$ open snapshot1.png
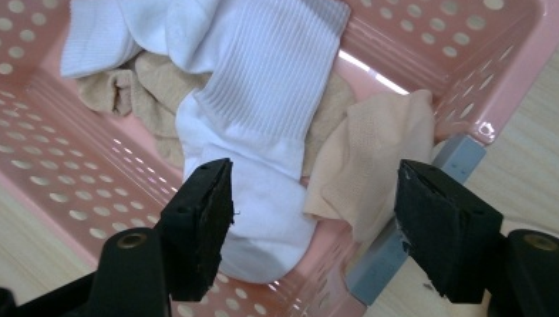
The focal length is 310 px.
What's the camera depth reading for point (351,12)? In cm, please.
I'd say 20.8 cm.
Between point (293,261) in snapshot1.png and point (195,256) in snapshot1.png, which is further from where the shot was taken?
Point (293,261) in snapshot1.png is more distant.
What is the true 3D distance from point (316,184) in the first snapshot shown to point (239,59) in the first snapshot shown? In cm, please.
Just about 9.4 cm.
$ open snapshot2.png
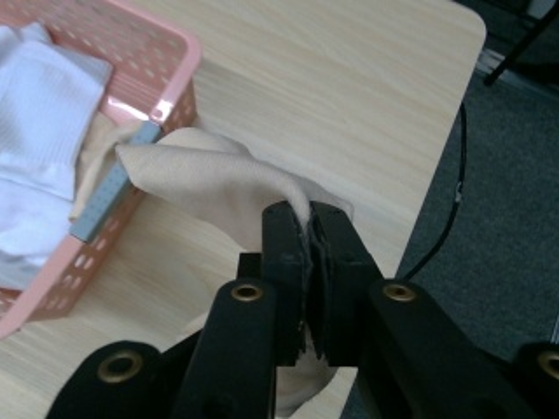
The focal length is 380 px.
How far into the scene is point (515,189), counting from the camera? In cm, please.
102.5 cm, roughly.
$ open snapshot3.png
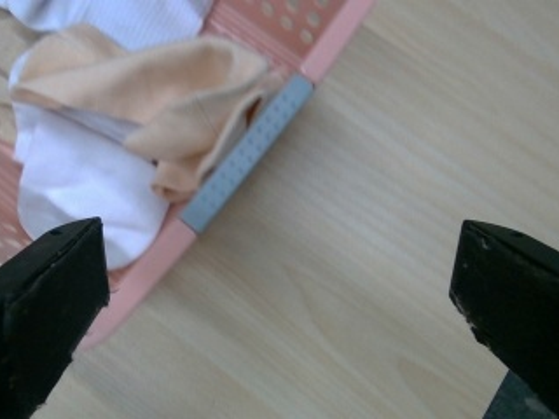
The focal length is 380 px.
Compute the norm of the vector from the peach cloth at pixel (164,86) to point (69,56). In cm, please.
roughly 5.7 cm
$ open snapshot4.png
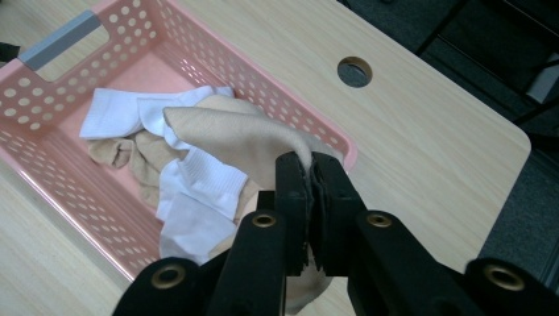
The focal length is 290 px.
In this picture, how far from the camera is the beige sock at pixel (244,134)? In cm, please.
The camera is 14.0 cm from the beige sock at pixel (244,134).
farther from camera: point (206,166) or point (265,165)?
The farther one is point (206,166).
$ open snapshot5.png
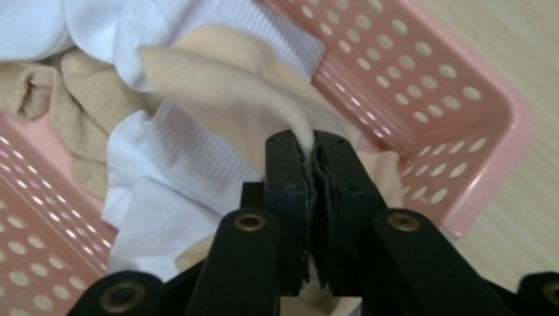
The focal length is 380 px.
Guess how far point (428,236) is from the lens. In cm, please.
Roughly 6.8 cm.
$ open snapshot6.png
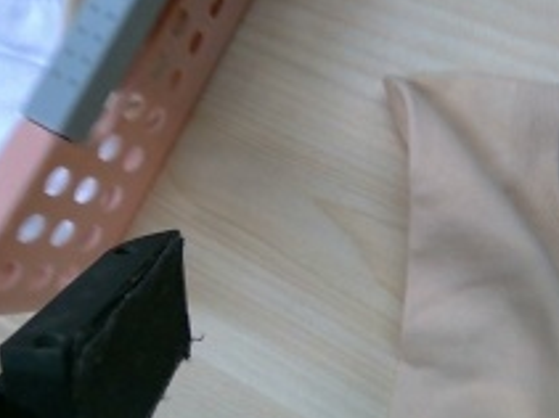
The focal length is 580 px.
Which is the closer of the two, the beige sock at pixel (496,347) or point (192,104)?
The beige sock at pixel (496,347) is in front.
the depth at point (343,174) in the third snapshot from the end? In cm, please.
Roughly 9.2 cm.
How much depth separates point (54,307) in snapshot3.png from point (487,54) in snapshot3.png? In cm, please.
Just about 20.7 cm.
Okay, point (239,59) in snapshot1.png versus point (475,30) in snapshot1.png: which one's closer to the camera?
Point (475,30) in snapshot1.png is nearer the lens.
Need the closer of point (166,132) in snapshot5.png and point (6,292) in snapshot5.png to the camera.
Point (6,292) in snapshot5.png is in front.
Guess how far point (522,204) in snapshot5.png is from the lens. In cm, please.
Maybe 24.7 cm.
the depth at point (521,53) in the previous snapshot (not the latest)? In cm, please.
Point (521,53) in the previous snapshot (not the latest) sits about 25.6 cm away.
